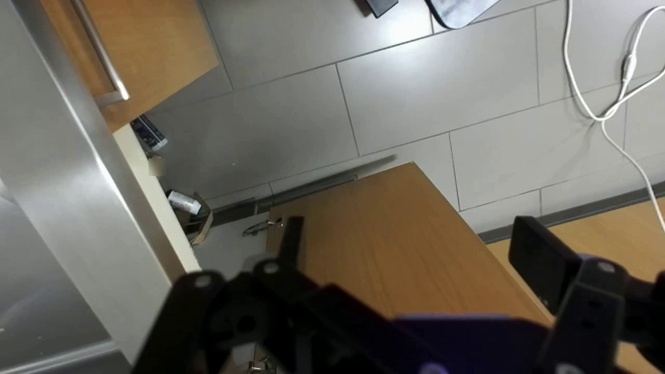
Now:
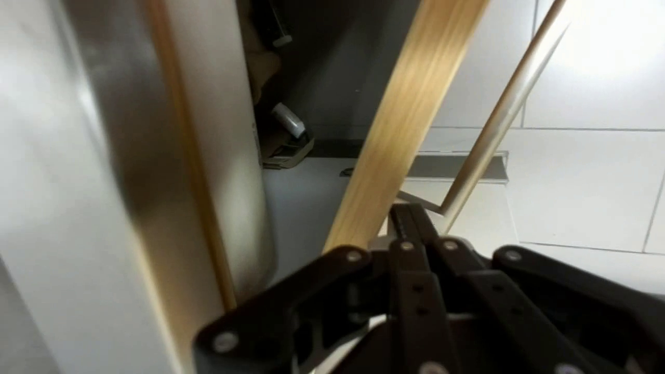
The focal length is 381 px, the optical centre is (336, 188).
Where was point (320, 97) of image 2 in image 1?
[205, 176]
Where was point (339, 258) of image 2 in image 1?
on the gripper
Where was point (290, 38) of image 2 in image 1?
[165, 141]
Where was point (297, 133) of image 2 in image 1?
[195, 210]
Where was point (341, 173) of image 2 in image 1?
[243, 233]
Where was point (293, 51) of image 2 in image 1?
[171, 149]
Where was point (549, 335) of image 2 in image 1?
on the gripper
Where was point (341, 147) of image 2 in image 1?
[238, 210]
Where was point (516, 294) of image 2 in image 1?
on the gripper
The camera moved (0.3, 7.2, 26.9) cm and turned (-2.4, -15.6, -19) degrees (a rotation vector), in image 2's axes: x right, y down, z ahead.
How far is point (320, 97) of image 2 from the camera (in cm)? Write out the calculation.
In image 1: (205, 176)
Lens distortion: small
Corrected for the turn = (205, 176) rotated by (2.4, 15.6, 19) degrees = (324, 138)
Parallax in y = 138 − 97 = 41 px
Pixels from centre = 138 − 188 = -50 px
Depth = (focal length × move down − pixels from centre × move ahead) ÷ parallax = (381 × 7.2 − (-50) × 26.9) ÷ 41 = (2743.2 − (-1345)) ÷ 41 = 4088.2 ÷ 41 = 99.7 cm
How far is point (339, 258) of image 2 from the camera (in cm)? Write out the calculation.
In image 1: it moves with the camera, so can't triangulate
Estimated depth ≈ 11.7 cm
